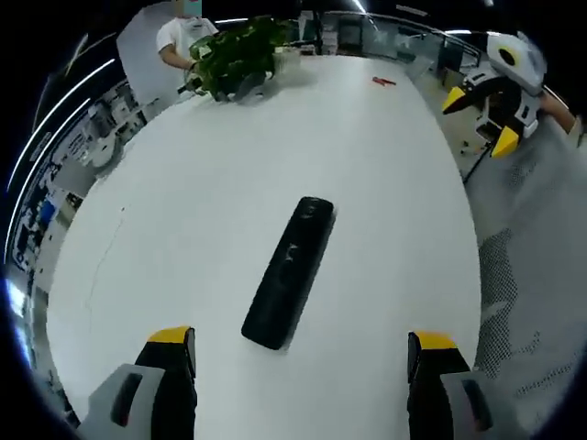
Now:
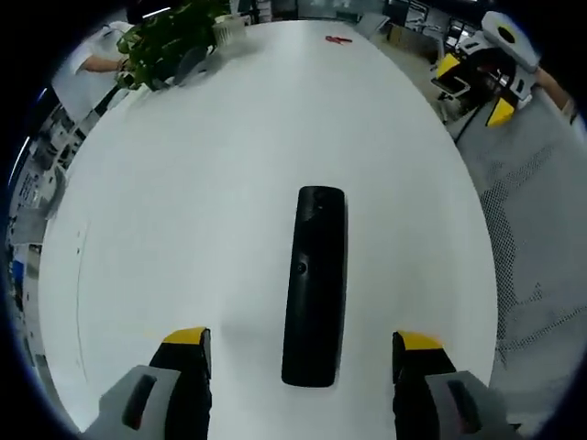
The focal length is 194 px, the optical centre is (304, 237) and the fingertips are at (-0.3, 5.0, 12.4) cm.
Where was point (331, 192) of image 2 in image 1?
[322, 203]
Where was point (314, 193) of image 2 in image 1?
[308, 203]
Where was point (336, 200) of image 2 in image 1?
[324, 211]
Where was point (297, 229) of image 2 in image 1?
[285, 233]
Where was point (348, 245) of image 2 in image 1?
[325, 250]
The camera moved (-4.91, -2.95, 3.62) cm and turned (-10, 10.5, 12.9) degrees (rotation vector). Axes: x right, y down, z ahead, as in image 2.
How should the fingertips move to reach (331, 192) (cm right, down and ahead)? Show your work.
Match in image 1: (322, 203)
Lens distortion: small
Corrected for the turn = (322, 203) rotated by (10, -10.5, -12.9) degrees = (274, 167)
Parallax in x = 274 − 331 = -57 px
Pixels from centre = 274 − 304 = -30 px
Depth = (focal length × move right − pixels from centre × move ahead) ÷ parallax = (194 × (-4.91) − (-30) × 3.62) ÷ (-57) = (-952.54 − (-108.6)) ÷ (-57) = -843.94 ÷ (-57) = 14.8 cm
Right of the camera = (x − centre x) × depth ÷ focal length = (331 − 304) × 14.8 ÷ 194 = 2.1 cm
Down from the camera = (y − centre y) × depth ÷ focal length = (192 − 237) × 14.8 ÷ 194 = -3.4 cm
Offset = (right, down, depth) − fingertips = (2.1, -3.4, 14.8) − (-0.3, 5.0, 12.4) = (2.4, -8.4, 2.4) cm
Between the fingers? no
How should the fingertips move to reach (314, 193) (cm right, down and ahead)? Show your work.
Match in image 1: (308, 203)
Lens distortion: small
Corrected for the turn = (308, 203) rotated by (10, -10.5, -12.9) degrees = (259, 170)
Parallax in x = 259 − 314 = -55 px
Pixels from centre = 259 − 304 = -45 px
Depth = (focal length × move right − pixels from centre × move ahead) ÷ parallax = (194 × (-4.91) − (-45) × 3.62) ÷ (-55) = (-952.54 − (-162.9)) ÷ (-55) = -789.64 ÷ (-55) = 14.4 cm
Right of the camera = (x − centre x) × depth ÷ focal length = (314 − 304) × 14.4 ÷ 194 = 0.7 cm
Down from the camera = (y − centre y) × depth ÷ focal length = (193 − 237) × 14.4 ÷ 194 = -3.3 cm
Offset = (right, down, depth) − fingertips = (0.7, -3.3, 14.4) − (-0.3, 5.0, 12.4) = (1.0, -8.3, 2.0) cm
Between the fingers? no
